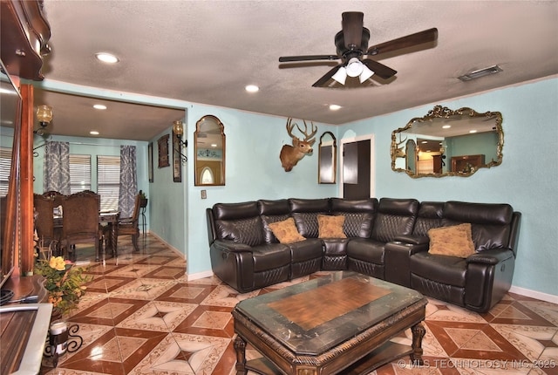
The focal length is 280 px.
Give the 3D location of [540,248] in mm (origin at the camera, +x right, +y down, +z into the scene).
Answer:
(2924, 688, 3119)

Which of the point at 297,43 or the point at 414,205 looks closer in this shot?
the point at 297,43

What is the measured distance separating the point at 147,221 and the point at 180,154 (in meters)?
3.82

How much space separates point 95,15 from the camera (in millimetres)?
1782

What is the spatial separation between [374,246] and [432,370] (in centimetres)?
181

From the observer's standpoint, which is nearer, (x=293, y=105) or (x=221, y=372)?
(x=221, y=372)

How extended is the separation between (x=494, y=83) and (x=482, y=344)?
2738mm

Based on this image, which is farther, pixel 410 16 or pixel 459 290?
pixel 459 290

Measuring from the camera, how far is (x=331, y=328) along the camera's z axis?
1609mm

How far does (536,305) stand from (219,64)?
407cm

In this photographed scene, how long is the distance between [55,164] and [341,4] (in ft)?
23.0

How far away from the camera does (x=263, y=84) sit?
3078mm

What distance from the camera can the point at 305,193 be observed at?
5.14 metres

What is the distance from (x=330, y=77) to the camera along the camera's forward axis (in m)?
2.01

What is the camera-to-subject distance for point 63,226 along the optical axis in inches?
175

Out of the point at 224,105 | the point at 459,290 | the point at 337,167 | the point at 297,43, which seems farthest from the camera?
the point at 337,167

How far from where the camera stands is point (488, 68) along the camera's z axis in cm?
272

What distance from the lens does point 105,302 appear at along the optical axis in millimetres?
3104

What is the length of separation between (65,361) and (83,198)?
3.18m

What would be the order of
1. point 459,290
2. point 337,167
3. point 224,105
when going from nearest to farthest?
point 459,290 → point 224,105 → point 337,167

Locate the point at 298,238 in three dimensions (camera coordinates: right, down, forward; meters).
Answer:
(0.29, 0.74, 4.06)

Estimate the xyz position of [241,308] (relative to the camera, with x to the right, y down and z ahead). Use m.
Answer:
(-0.25, 0.80, 1.84)

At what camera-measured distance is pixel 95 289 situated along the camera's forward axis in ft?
11.4
